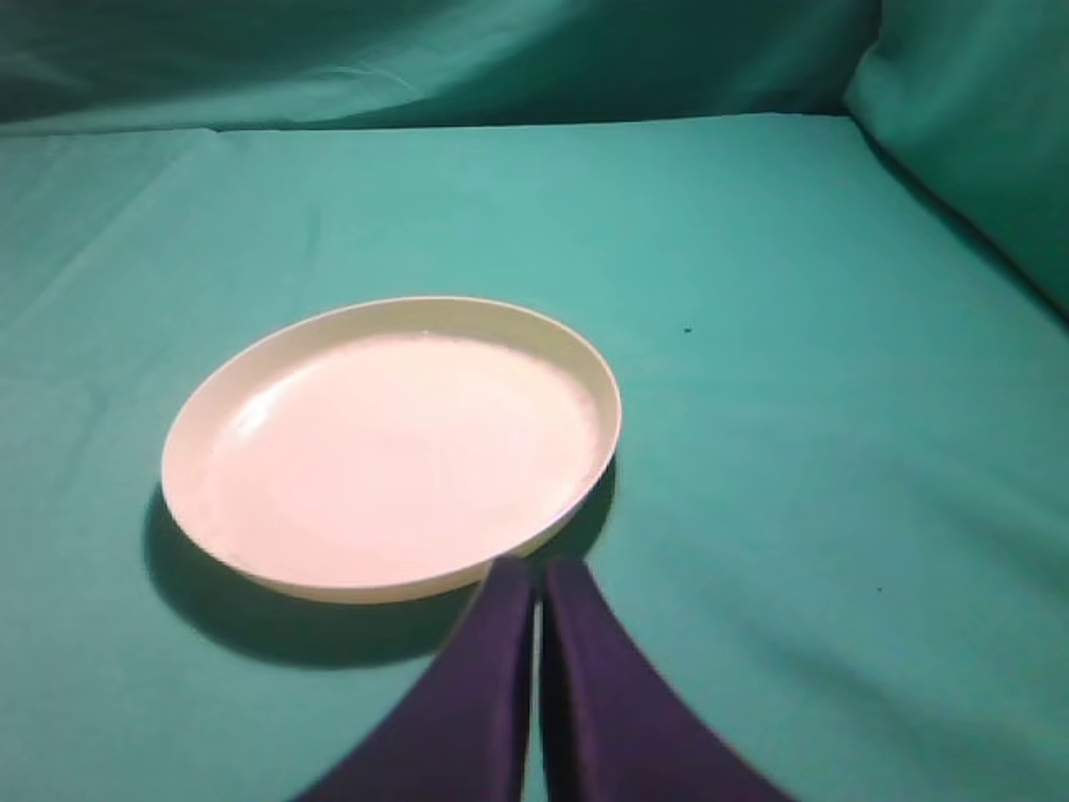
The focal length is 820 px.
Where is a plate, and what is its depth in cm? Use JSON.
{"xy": [393, 441], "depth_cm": 35.3}
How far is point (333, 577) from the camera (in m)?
0.289
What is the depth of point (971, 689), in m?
0.251
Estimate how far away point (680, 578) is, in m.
0.290
